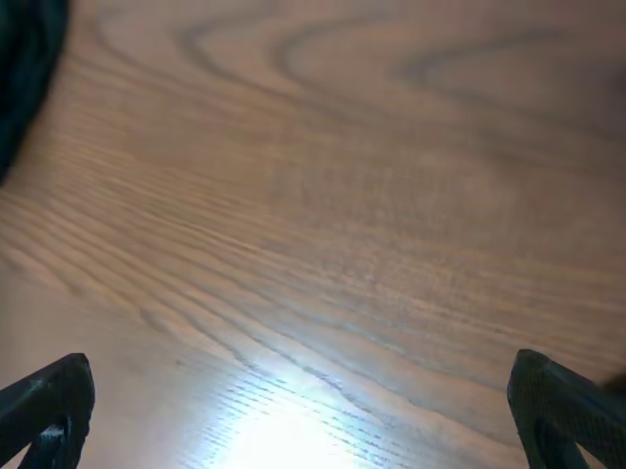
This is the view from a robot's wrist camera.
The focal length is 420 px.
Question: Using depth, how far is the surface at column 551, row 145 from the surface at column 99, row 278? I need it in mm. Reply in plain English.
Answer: About 368 millimeters, straight-line.

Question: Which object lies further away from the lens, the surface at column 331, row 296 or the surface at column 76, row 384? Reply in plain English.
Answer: The surface at column 331, row 296, it's more distant.

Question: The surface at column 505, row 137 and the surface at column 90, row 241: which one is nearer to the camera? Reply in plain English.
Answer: The surface at column 505, row 137 sits closer.

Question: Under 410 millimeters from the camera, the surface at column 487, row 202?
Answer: Yes

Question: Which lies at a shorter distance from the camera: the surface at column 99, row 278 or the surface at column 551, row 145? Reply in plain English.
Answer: The surface at column 551, row 145 is closer.

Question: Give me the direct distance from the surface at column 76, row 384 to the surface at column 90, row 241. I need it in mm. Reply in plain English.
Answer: About 325 millimeters, straight-line.

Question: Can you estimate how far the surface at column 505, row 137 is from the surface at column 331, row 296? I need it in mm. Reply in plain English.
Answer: It's about 161 millimeters.

